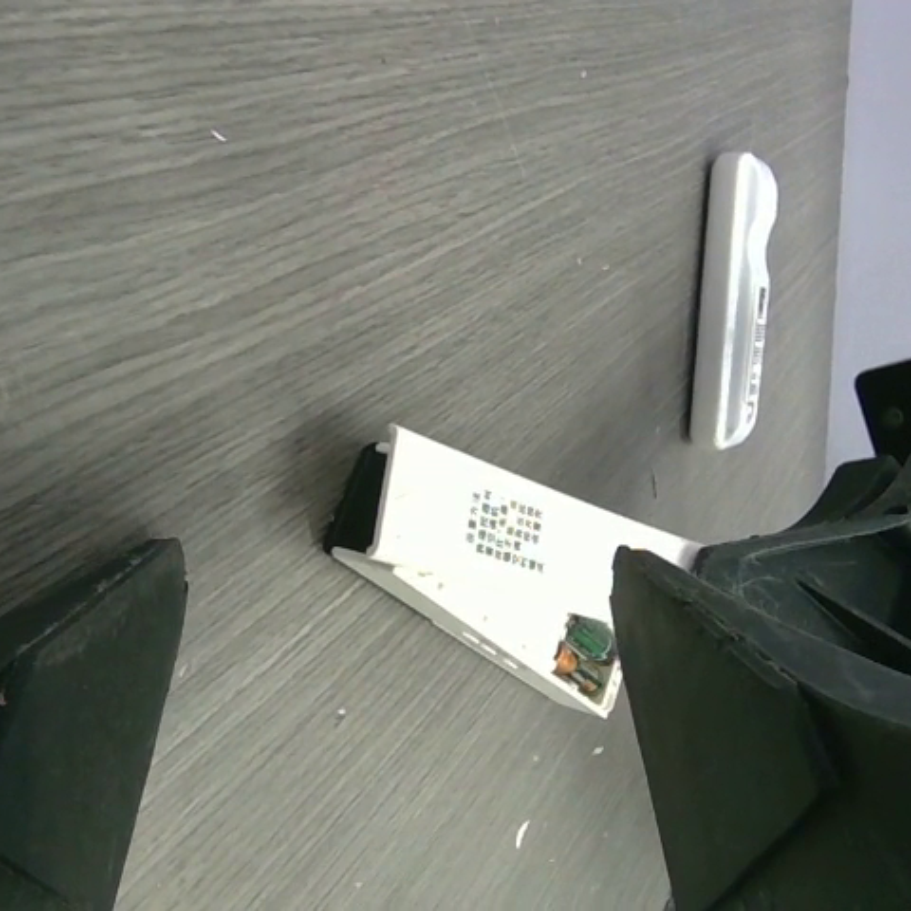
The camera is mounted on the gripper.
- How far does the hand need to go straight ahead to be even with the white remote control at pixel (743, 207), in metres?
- approx. 0.231 metres
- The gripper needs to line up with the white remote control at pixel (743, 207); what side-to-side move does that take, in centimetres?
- right by 15.0 centimetres
